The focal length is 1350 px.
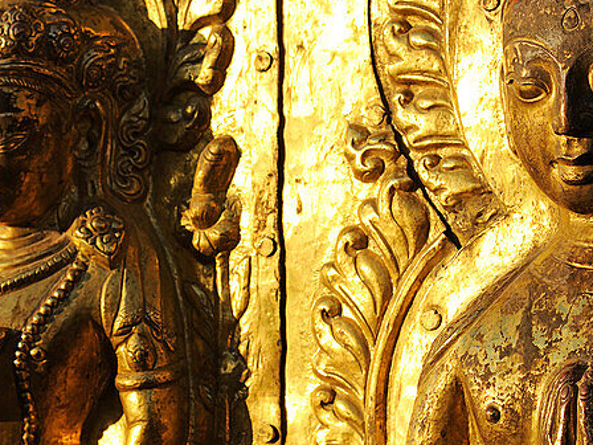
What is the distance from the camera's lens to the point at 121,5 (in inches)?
103

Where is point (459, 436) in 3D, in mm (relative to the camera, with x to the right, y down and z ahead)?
(268, 351, 2239)

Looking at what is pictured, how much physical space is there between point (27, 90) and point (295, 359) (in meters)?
0.69

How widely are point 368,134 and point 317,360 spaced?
42 centimetres

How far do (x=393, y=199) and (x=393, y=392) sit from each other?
338mm

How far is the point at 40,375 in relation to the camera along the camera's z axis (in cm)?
243

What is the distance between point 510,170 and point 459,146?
0.32 ft

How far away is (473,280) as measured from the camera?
234cm

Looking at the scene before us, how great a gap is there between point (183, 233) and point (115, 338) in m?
0.25

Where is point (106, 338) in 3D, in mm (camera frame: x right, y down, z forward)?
(-349, 212, 2475)

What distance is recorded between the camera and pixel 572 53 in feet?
6.81

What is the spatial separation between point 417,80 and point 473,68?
4.0 inches

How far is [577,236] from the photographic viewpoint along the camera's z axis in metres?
2.21

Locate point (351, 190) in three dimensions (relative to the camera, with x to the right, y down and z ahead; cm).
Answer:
(10, -6, 244)

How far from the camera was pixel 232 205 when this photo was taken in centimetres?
252

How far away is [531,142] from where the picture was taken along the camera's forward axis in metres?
2.15

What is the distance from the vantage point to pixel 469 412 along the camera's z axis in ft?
7.32

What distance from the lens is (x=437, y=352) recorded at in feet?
7.48
